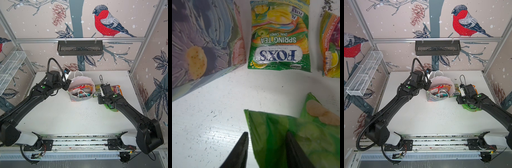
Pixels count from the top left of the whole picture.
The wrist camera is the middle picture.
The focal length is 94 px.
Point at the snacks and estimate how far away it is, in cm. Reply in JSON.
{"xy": [278, 43], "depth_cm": 19.0}
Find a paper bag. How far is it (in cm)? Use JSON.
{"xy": [176, 58], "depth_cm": 6.3}
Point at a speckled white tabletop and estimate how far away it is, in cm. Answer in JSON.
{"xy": [206, 116], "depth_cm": 22.0}
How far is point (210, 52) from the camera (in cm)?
9.7
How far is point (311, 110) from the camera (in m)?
0.187
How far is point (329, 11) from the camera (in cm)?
22.0
